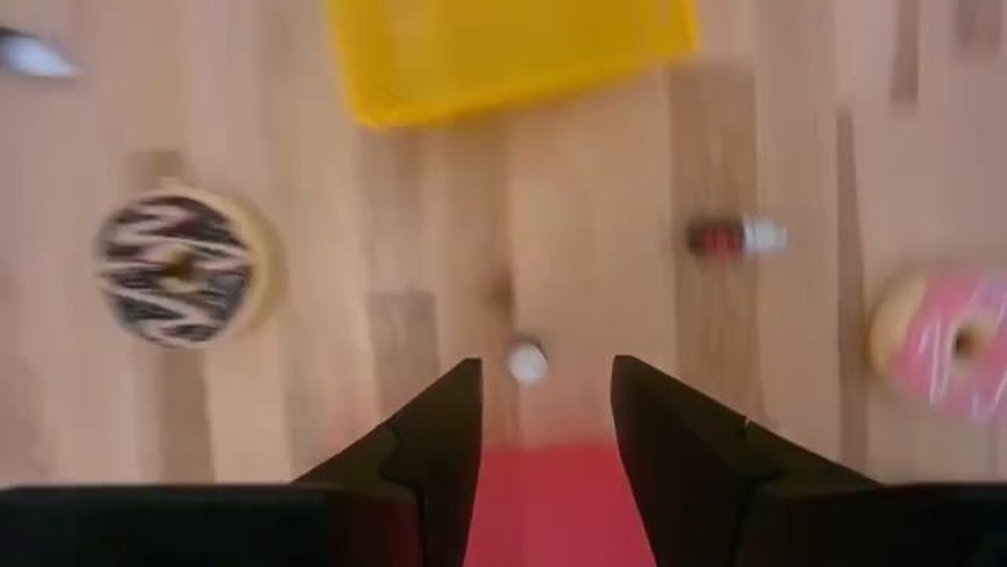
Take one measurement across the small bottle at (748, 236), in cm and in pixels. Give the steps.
True size ≈ 5.6 cm
Opposite edges: (688, 236), (787, 236)
Apparent size = 787 − 688 = 99 px
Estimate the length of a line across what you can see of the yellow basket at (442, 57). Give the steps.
True size ≈ 14.0 cm
Opposite edges: (342, 63), (658, 63)
Apparent size = 658 − 342 = 316 px
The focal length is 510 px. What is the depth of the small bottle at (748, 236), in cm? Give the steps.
Depth = focal length × true size ÷ apparent size = 510 × 5.6 ÷ 99 = 28.8 cm
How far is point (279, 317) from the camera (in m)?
0.284
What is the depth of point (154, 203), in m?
0.250
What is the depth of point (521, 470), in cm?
28.8
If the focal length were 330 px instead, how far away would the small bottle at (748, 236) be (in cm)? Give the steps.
Depth = focal length × true size ÷ apparent size = 330 × 5.6 ÷ 99 = 18.7 cm
